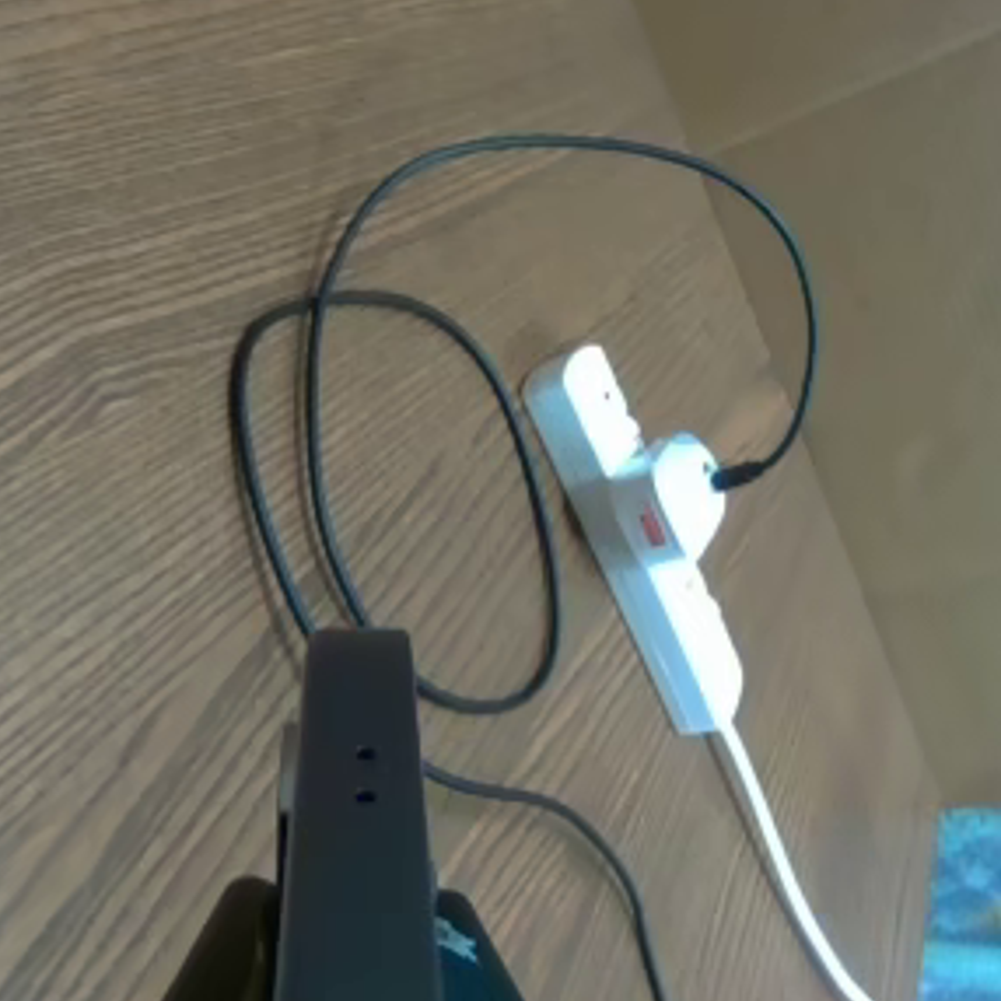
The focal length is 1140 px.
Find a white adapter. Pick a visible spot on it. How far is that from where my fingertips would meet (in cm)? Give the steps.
Where the fingertips would meet: at (357, 939), depth ≈ 9.5 cm
White adapter: at (638, 488), depth ≈ 52.6 cm
Forward = object depth - fingertip depth = 52.6 - 9.5 = 43.1 cm
Right of the fingertips ≈ 12.6 cm
Down from the fingertips ≈ -5.6 cm
Total distance = √(forward² + right² + down²) = √(43.1² + 12.6² + (-5.6)²) = 45.3 cm
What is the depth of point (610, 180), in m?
0.702
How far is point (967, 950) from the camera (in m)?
1.007
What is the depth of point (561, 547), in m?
0.540
